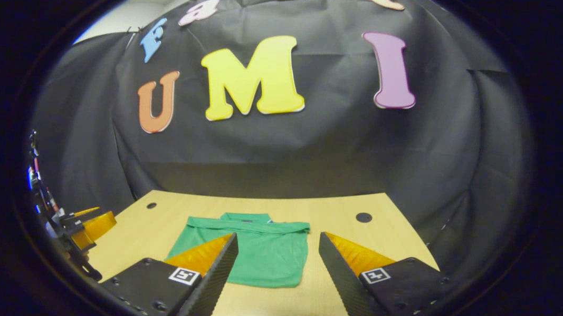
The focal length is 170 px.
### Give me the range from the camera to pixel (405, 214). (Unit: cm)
Around 55.3 centimeters.

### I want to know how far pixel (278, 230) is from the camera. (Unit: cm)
Around 44.1 centimeters.

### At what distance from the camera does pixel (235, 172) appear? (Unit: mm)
Around 602 millimeters.

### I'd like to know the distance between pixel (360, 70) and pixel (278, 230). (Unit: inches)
Around 23.5 inches.

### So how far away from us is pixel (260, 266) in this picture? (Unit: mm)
Around 307 millimeters.

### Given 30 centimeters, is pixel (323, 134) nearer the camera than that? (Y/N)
N.

